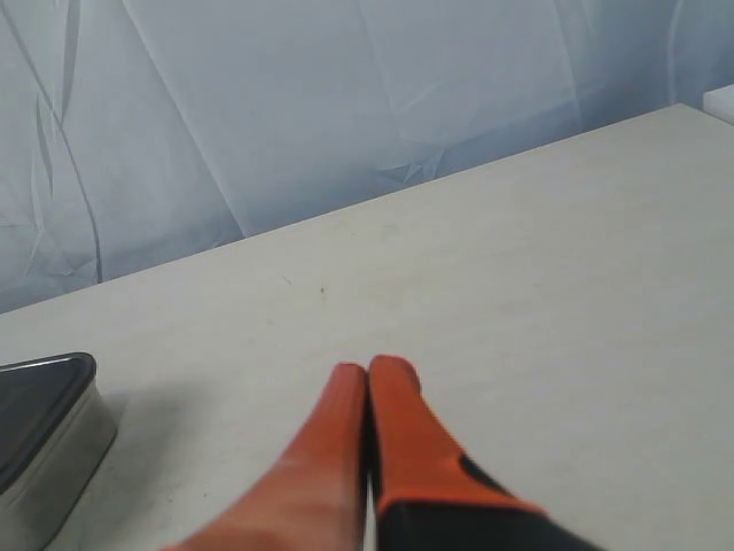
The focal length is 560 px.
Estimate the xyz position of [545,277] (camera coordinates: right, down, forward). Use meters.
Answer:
(0.145, 0.021, 0.458)

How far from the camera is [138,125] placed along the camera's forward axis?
2.247 feet

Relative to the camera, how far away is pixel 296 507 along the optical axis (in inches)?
2.69

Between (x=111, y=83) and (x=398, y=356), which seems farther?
(x=111, y=83)

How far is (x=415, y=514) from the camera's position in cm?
6.6

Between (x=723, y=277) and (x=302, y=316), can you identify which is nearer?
(x=723, y=277)

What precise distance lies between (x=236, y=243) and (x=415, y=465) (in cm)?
64.3

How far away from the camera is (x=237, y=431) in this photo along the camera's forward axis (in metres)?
0.412

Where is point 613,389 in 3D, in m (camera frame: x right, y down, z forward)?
(0.149, 0.083, 0.343)

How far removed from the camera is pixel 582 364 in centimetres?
36.7

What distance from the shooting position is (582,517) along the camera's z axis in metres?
0.283

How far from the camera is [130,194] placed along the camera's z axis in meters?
0.731

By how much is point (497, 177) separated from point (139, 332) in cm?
41.8

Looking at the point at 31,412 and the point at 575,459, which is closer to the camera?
the point at 575,459

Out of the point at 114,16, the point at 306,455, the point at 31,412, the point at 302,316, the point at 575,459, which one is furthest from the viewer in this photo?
the point at 114,16

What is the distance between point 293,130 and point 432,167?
18.3 cm

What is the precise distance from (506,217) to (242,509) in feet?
1.686

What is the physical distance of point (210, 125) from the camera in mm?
687

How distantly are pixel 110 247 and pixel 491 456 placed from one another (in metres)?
0.620

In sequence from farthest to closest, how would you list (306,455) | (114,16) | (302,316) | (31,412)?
(114,16) > (302,316) > (31,412) > (306,455)

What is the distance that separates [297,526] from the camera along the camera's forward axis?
64mm

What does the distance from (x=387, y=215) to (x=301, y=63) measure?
20.2 centimetres

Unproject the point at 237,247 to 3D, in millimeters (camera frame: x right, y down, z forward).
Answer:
(-156, -5, 689)
